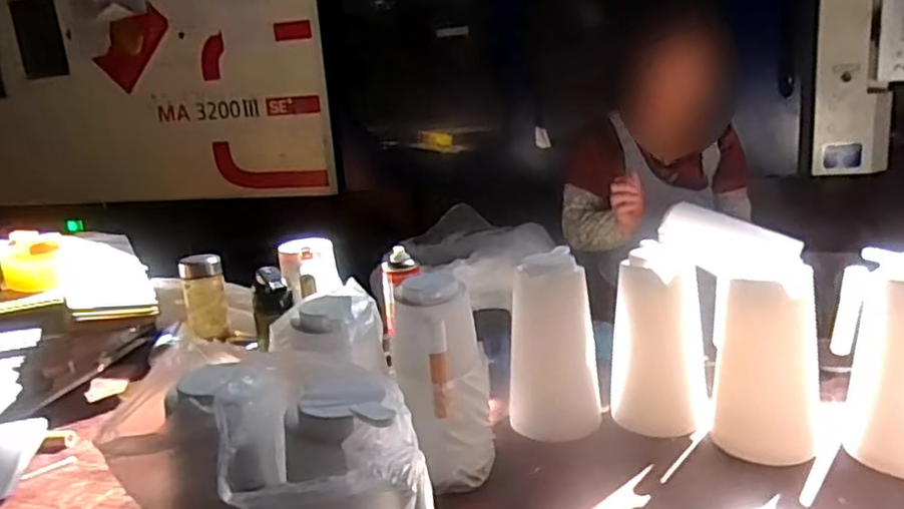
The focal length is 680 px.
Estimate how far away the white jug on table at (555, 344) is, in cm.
93.0
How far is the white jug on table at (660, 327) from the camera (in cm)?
93.8
